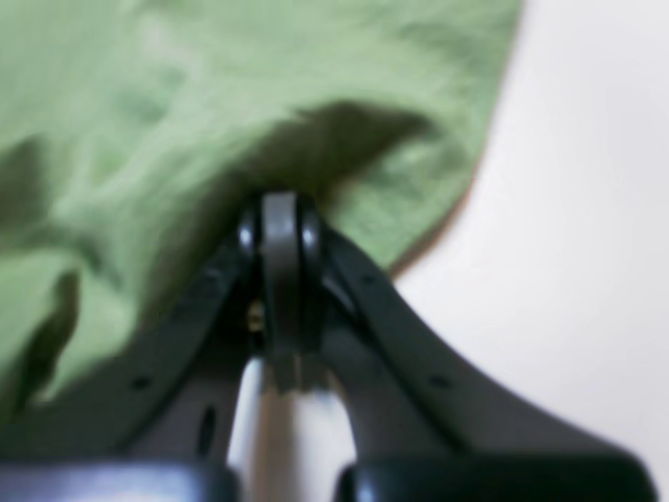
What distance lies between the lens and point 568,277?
0.346ft

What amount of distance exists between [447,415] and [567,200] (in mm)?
83

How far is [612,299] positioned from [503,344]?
0.03 metres

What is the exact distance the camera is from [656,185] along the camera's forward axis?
0.11 metres

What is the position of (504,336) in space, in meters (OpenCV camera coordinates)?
(0.043, 0.022, 0.102)

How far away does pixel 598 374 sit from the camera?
0.10m

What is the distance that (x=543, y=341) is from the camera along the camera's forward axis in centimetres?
10.2

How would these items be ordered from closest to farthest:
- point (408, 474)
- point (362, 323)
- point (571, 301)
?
point (408, 474)
point (362, 323)
point (571, 301)

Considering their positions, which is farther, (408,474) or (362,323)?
(362,323)

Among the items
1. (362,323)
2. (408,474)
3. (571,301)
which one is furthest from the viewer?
(571,301)

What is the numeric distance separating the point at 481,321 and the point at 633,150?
0.06 m

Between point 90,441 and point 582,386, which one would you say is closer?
point 90,441

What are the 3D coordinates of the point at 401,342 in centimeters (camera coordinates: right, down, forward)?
(1.1, 1.6, 6.7)

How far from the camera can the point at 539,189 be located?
111mm

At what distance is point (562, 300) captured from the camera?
0.10 metres

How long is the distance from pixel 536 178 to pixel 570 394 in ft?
0.19

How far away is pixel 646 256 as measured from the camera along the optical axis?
0.11 m

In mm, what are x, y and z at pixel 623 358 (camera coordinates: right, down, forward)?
(70, 26, 101)

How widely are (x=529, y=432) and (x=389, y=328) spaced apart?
0.085ft

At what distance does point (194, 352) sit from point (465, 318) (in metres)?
0.07

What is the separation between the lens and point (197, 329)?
68 mm

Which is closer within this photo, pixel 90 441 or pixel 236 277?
pixel 90 441

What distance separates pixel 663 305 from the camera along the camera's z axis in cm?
10.4
